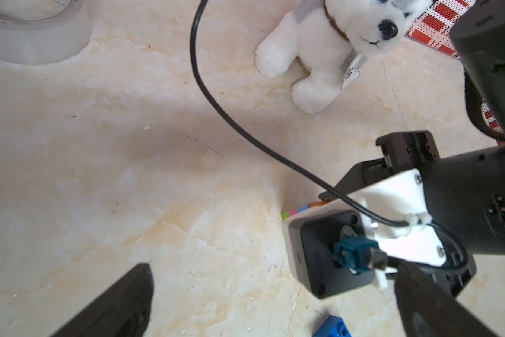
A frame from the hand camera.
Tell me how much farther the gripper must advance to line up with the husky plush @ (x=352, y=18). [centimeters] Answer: ~22.5 cm
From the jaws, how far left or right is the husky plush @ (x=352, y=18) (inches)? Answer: right by 3.3 in
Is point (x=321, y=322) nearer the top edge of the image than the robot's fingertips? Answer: no
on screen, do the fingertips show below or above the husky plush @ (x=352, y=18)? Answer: below
